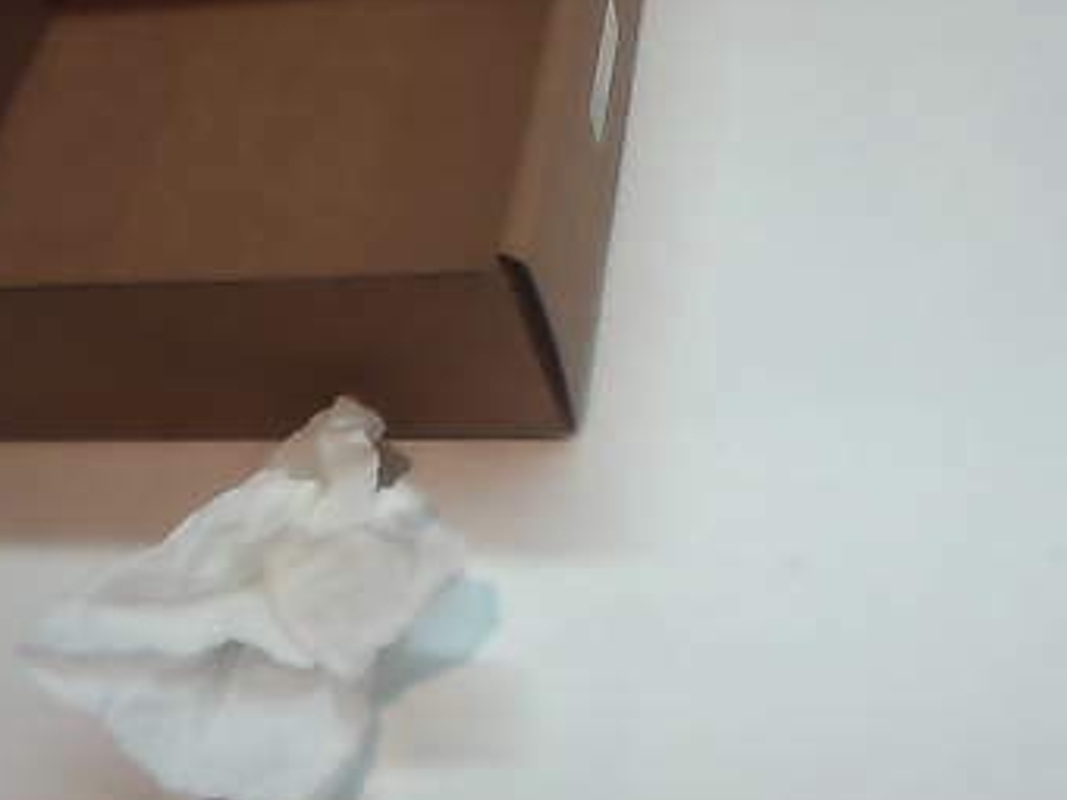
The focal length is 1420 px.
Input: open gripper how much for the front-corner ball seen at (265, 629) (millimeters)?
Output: 74
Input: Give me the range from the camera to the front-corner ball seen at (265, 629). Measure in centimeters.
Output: 29.0
